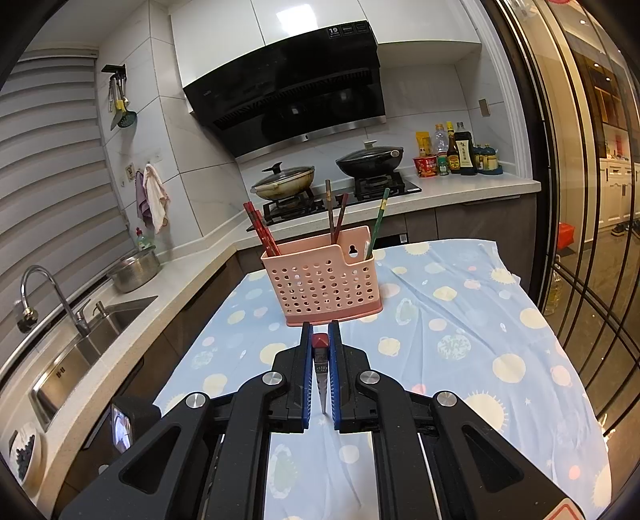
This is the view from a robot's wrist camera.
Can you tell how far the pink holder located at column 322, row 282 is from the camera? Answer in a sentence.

In this image, the depth of the pink holder located at column 322, row 282 is roughly 41.3 cm.

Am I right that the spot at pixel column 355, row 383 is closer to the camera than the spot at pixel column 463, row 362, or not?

yes

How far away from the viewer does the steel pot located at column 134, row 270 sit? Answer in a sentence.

Along the camera's viewing axis, the steel pot located at column 134, row 270 is 80.3 cm out.

